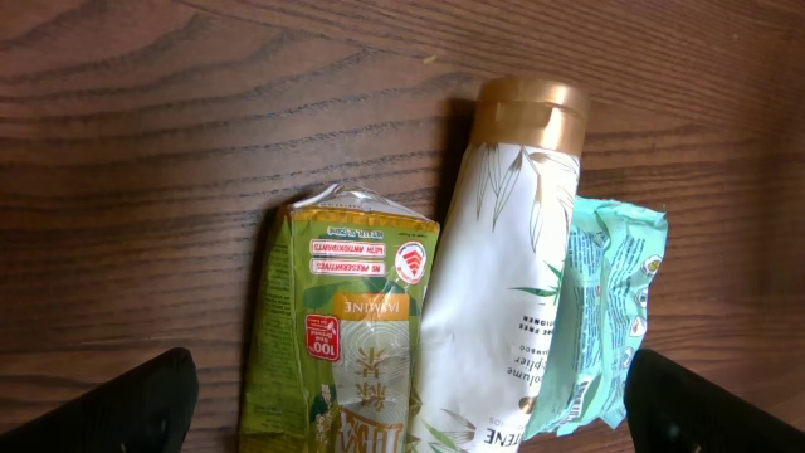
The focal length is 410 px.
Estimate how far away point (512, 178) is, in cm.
16.0
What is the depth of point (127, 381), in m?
0.075
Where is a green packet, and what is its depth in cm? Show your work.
Position in the image: (350, 252)
Edges: (257, 312), (416, 338)
Span in the image = √((416 − 257)² + (338 − 312)²) = 161 px
Physical span ≈ 5.7 cm
Depth = focal length × physical span / span in the image = 410 × 5.7 / 161 = 14.5 cm
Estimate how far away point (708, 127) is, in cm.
28.4
